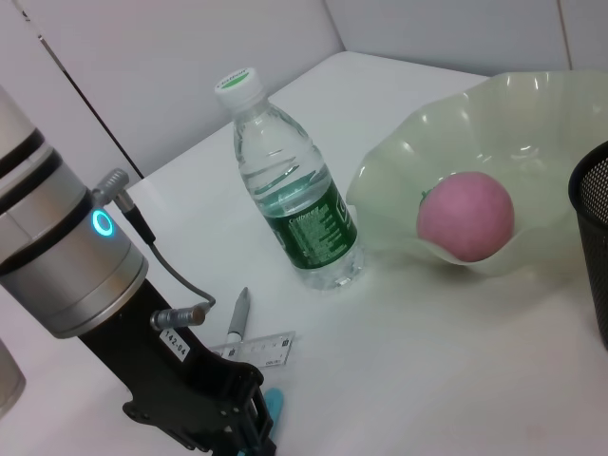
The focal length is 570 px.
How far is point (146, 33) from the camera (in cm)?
76.9
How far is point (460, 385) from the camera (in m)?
0.34
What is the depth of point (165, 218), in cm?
68.5
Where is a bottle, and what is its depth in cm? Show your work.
Location: (293, 193)
Edges: (234, 72), (341, 285)
Size in pixels = sqrt((341 - 234)^2 + (285 - 72)^2) = 238 px
Actual size ≈ 17.9 cm
Depth = focal length * actual size / size in pixels = 570 * 17.9 / 238 = 42.9 cm
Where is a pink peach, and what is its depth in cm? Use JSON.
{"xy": [465, 215], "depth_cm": 37.9}
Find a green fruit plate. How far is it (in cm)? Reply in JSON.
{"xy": [532, 105], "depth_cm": 46.4}
